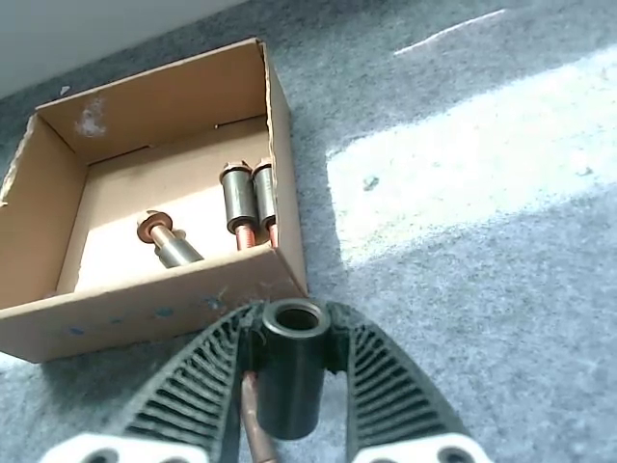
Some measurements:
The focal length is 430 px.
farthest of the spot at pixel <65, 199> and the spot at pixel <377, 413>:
the spot at pixel <65, 199>
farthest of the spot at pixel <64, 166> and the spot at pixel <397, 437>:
the spot at pixel <64, 166>
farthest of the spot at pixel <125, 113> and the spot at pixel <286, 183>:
the spot at pixel <125, 113>
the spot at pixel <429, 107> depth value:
26.4 cm
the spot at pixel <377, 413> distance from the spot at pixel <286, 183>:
15.2 cm
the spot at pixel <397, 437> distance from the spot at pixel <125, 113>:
27.5 cm
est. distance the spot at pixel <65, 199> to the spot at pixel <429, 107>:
24.0 cm
